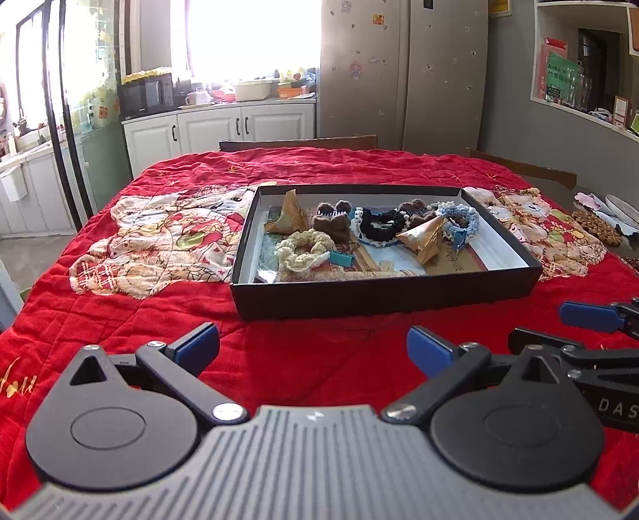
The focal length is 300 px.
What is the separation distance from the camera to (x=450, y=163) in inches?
26.19

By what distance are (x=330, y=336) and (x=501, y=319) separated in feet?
0.57

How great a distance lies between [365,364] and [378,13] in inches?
60.28

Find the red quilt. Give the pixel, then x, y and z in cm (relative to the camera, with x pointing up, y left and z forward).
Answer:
(160, 312), at (-5.7, 15.1, 25.6)

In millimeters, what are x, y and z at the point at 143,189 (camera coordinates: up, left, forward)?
(128, 346, 514)

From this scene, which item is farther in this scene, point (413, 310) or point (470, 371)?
point (413, 310)

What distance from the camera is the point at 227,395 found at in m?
0.19

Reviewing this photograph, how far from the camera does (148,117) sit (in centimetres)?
161.6

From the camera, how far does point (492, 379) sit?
0.264 ft

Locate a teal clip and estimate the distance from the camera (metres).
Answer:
(342, 259), 0.312 metres

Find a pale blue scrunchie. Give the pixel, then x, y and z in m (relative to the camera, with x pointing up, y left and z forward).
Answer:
(459,218), at (0.048, -0.197, 0.373)

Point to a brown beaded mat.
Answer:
(597,228)

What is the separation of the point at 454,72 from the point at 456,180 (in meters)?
1.13

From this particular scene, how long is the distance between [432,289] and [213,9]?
249.2 centimetres

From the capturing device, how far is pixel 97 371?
74mm

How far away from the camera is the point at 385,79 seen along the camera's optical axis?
1269mm

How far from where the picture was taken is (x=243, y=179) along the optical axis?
539 mm

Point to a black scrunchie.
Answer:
(380, 226)

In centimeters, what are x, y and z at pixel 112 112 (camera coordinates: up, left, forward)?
(104.1, 150.0, 162.3)

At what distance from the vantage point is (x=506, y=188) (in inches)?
21.51

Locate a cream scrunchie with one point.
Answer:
(302, 250)

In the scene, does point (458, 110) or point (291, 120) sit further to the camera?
point (291, 120)

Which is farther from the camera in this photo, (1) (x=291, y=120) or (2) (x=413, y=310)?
(1) (x=291, y=120)
